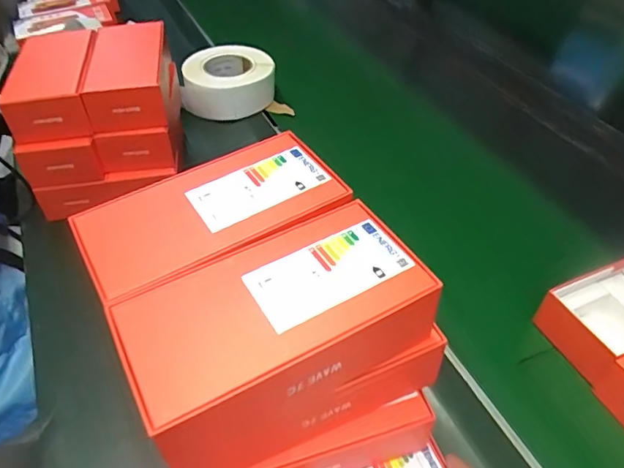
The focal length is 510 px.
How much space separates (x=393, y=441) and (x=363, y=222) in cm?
16.0

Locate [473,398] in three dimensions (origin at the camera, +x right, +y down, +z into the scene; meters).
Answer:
(0.145, 0.148, 0.463)

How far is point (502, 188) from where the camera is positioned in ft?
4.11

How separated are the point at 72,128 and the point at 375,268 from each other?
0.44 m

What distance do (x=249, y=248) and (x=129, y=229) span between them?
114 mm

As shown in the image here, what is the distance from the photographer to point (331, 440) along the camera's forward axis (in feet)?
1.16

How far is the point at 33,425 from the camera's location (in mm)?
714

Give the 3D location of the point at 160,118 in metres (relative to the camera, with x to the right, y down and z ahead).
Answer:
(-0.182, -0.138, 0.606)

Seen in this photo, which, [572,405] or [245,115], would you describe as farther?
[245,115]

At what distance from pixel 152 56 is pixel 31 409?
0.54 metres

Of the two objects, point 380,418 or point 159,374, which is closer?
point 159,374

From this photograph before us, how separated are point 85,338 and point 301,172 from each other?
1.150 ft

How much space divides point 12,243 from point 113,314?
0.60 m

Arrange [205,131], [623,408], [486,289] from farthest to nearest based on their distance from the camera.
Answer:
[486,289]
[205,131]
[623,408]

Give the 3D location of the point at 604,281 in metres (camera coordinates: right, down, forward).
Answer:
(0.315, 0.051, 0.560)

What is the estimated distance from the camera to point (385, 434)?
0.36 meters

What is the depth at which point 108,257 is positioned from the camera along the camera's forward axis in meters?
0.39

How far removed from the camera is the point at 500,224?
1234 mm

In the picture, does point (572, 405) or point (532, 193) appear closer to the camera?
point (572, 405)

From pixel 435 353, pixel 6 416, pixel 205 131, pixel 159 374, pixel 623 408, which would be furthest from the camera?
pixel 205 131

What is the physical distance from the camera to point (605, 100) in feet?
7.89

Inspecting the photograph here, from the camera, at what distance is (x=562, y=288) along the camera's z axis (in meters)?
0.54

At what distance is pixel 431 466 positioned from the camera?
396 millimetres
